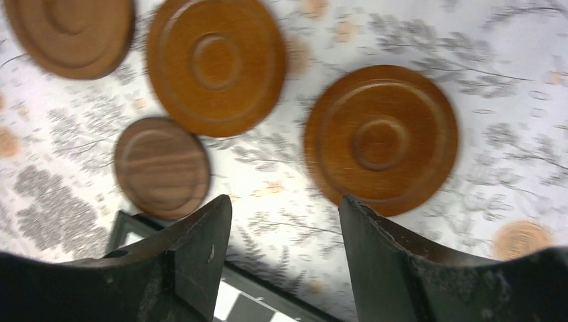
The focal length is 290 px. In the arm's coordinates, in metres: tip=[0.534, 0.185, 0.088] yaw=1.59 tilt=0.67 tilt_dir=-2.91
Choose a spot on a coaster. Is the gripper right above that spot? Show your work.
Coaster: pixel (381, 133)
Spot straight below the gripper: (302, 167)
Offset right in the image ≈ 0.057 m
Offset up in the image ≈ 0.026 m
Image right, in the arm's axes = (cos(yaw), sin(yaw)) = (cos(1.59), sin(1.59)) = (-0.019, 1.000)
Image up, in the arm's axes = (-sin(yaw), cos(yaw)) = (-1.000, -0.019)
Move = offset right × image right + offset up × image up = 0.057 × (-0.019, 1.000) + 0.026 × (-1.000, -0.019) = (-0.027, 0.057) m
New position = tip + move = (0.534, 0.185) + (-0.027, 0.057) = (0.507, 0.242) m
Distance to move = √((-0.027)² + 0.057²) = 0.063 m
Lined up (within 0.02 m)? 0.063 ≥ 0.02, so no
